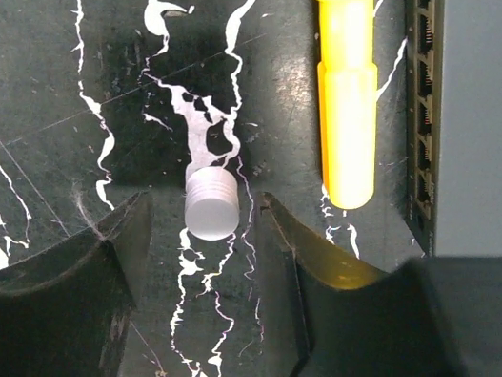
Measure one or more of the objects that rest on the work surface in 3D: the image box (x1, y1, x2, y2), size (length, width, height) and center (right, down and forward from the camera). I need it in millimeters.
- white cylindrical bottle: [185, 166, 240, 241], [20, 18, 21], [-15, 4, 155] mm

